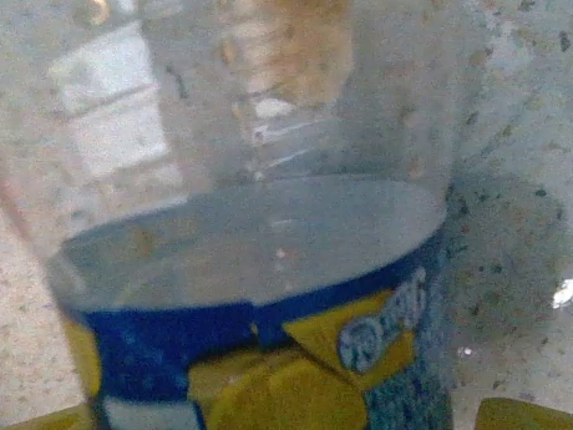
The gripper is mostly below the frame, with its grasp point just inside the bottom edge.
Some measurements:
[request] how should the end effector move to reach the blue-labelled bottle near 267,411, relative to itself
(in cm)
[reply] It's 0.4 cm left, 3.0 cm up and 2.7 cm back.
